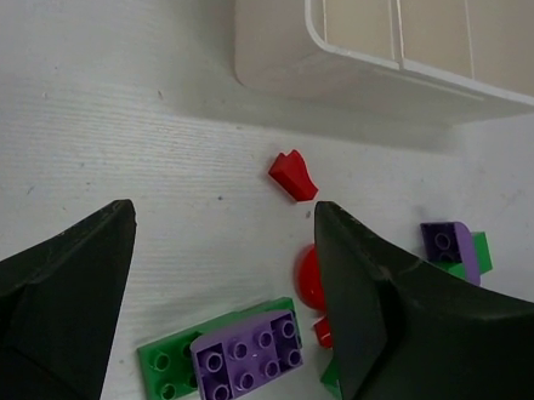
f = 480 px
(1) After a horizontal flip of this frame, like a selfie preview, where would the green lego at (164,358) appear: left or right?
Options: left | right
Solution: right
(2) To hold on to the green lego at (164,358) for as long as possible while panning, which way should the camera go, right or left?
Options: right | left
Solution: left
